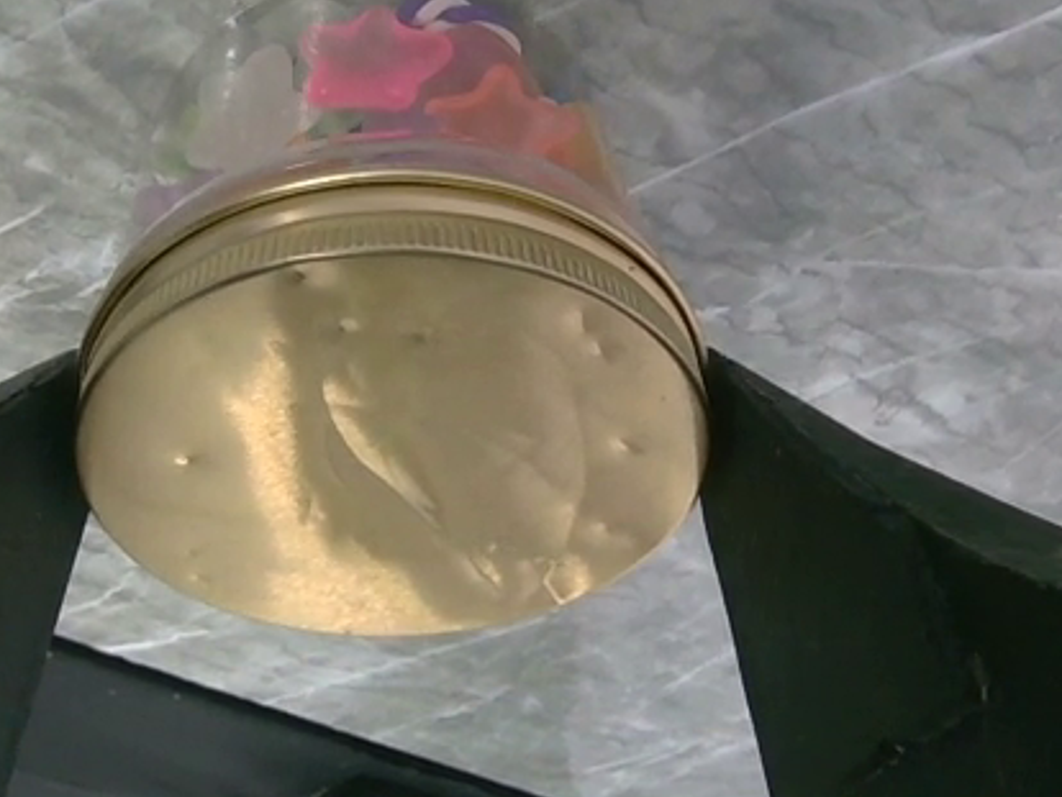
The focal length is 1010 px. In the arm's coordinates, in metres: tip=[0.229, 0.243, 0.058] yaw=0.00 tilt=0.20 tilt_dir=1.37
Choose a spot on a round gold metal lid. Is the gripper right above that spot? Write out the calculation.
Round gold metal lid: pixel (386, 408)
Going straight down, the gripper lands at: (393, 375)
Offset right in the image ≈ 0.000 m
Offset up in the image ≈ 0.019 m (measured in the arm's xy plane; from this camera angle, the point appears below the landing spot)
Image right, in the arm's axes = (cos(yaw), sin(yaw)) = (cos(0.00), sin(0.00)) = (1.000, 0.000)
Image up, in the arm's axes = (-sin(yaw), cos(yaw)) = (0.000, 1.000)
Move = offset right · image right + offset up · image up = 0.000 · (1.000, 0.000) + 0.019 · (0.000, 1.000) = (0.000, 0.019) m
Target = tip + move = (0.229, 0.243) + (0.000, 0.019) = (0.229, 0.262) m
Distance to move = √(0.000² + 0.019²) = 0.019 m
Lined up (within 0.02 m)? 0.019 < 0.02, so yes
